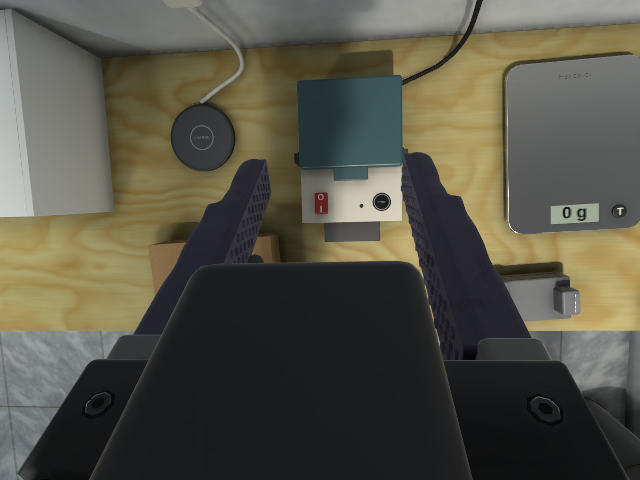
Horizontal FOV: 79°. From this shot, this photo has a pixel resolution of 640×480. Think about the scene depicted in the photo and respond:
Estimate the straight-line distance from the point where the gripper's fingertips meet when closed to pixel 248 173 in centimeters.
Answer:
3.8

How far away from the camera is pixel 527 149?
50.4cm

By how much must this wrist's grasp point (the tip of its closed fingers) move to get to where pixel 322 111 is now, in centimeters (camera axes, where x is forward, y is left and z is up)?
(27.5, 0.4, 11.9)

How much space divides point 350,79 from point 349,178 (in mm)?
111

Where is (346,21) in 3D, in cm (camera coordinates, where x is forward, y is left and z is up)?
(47.0, -3.2, 26.7)

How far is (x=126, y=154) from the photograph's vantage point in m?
0.57

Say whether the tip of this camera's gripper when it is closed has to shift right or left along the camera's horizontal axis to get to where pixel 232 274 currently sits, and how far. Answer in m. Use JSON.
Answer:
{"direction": "left", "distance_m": 0.018}

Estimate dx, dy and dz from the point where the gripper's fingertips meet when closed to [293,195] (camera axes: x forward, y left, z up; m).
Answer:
(0.388, 0.045, 0.036)

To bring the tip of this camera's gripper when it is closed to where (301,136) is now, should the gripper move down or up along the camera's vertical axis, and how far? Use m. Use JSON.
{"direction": "up", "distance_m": 0.091}

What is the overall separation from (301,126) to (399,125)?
0.11 meters

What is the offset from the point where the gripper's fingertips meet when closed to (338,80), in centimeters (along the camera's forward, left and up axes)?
(27.0, -1.5, 15.2)

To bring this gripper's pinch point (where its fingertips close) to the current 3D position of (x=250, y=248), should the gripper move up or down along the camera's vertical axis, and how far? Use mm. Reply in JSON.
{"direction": "down", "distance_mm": 31}

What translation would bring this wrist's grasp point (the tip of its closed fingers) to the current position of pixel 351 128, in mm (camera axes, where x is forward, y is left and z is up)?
(274, -30, 99)

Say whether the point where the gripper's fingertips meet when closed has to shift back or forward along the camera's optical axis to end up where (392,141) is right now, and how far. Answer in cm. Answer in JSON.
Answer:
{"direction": "forward", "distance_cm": 27.2}

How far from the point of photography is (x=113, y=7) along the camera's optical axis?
1.377ft

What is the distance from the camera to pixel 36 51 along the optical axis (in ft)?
1.45

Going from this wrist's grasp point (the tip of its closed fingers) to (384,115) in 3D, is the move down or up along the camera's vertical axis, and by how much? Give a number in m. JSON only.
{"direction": "up", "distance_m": 0.112}

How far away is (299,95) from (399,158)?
0.444 ft

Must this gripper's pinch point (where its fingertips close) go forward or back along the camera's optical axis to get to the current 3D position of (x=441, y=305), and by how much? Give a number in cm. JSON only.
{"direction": "back", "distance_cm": 7.3}

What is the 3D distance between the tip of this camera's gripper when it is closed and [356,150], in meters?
0.29
